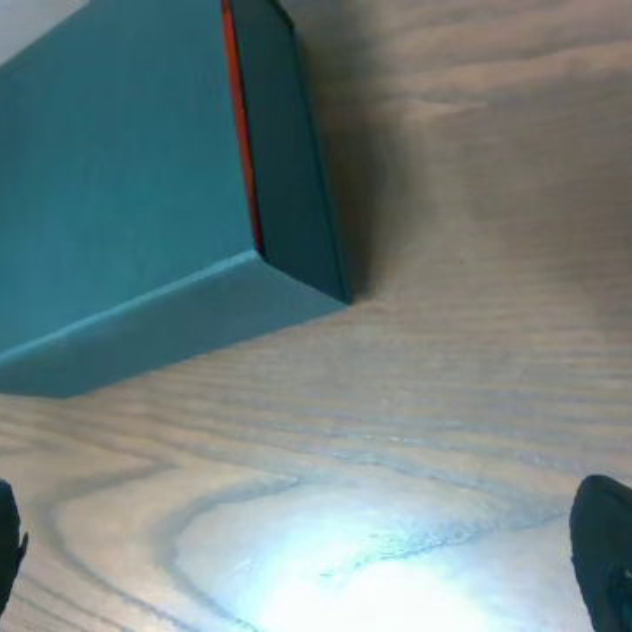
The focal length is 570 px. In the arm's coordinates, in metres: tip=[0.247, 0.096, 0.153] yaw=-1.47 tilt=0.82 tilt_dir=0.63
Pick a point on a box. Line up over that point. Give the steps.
Box: pixel (141, 234)
Going straight down, the gripper lands at: (478, 488)
Error right in the picture: about -0.109 m
Error up in the picture: about 0.099 m
Picture right, in the arm's axes = (cos(yaw), sin(yaw)) = (cos(-1.47), sin(-1.47)) = (0.101, -0.995)
Picture up, in the arm's axes = (-sin(yaw), cos(yaw)) = (0.995, 0.101)
Move = error right * picture right + error up * picture up = -0.109 * (0.101, -0.995) + 0.099 * (0.995, 0.101) = (0.087, 0.118) m
Goal = tip + move = (0.247, 0.096) + (0.087, 0.118) = (0.334, 0.214) m
Length of the move = sqrt(0.087^2 + 0.118^2) = 0.147 m
Lined up before moving (within 0.02 m)? 0.147 >= 0.02, so no
